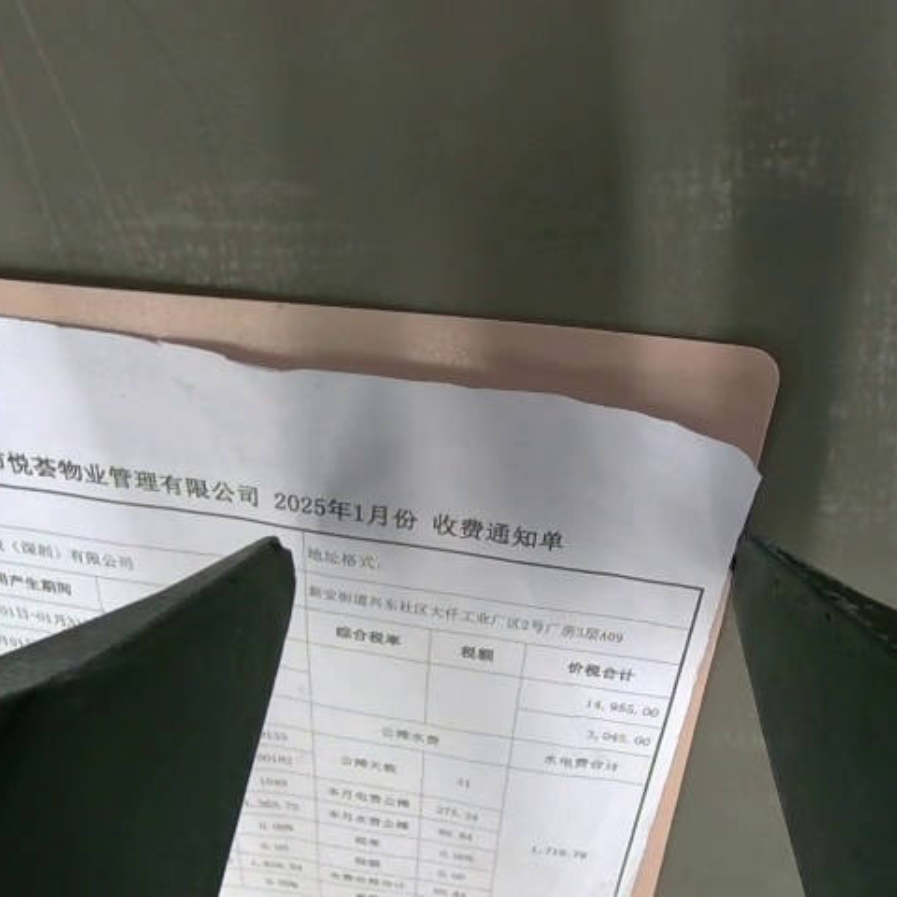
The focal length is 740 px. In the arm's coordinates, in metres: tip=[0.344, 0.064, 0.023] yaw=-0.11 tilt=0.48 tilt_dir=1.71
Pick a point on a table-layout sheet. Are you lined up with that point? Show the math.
Table-layout sheet: at (514, 555)
Spot straight below the gripper: (514, 537)
Offset right in the picture ≈ 0.001 m
Offset up in the picture ≈ -0.005 m
Picture right, in the arm's axes = (cos(yaw), sin(yaw)) = (cos(-0.11), sin(-0.11)) = (0.994, -0.110)
Picture up, in the arm's axes = (-sin(yaw), cos(yaw)) = (0.110, 0.994)
Move = offset right · picture right + offset up · picture up = 0.001 · (0.994, -0.110) + (-0.005) · (0.110, 0.994) = (0.000, -0.005) m
Target = tip + move = (0.344, 0.064) + (0.000, -0.005) = (0.344, 0.059) m
Length of the move = √(0.000² + (-0.005)²) = 0.005 m
Lined up (within 0.02 m)? 0.005 < 0.02, so yes
